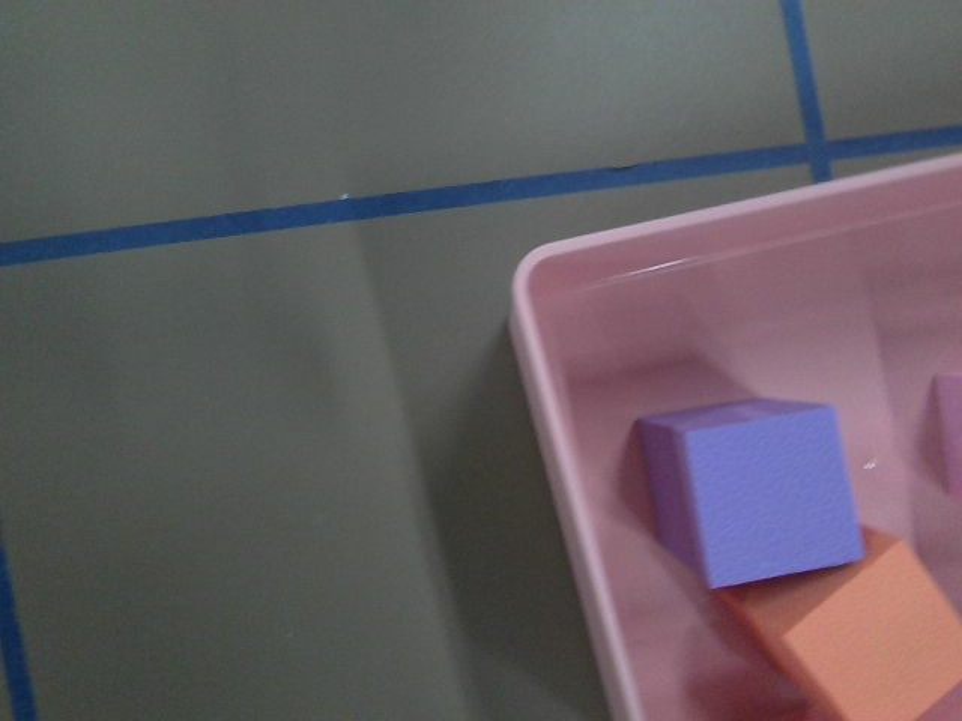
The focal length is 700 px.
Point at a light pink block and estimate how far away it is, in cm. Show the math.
Position in the image: (947, 382)
Endpoints: (949, 373), (949, 490)
Apparent size = 490 - 373 = 117 px
True size: about 5.7 cm
Distance from the camera = focal length * true size / apparent size = 700 * 5.7 / 117 = 34.1 cm
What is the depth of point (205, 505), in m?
0.313
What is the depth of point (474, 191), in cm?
32.0
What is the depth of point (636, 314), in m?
0.322
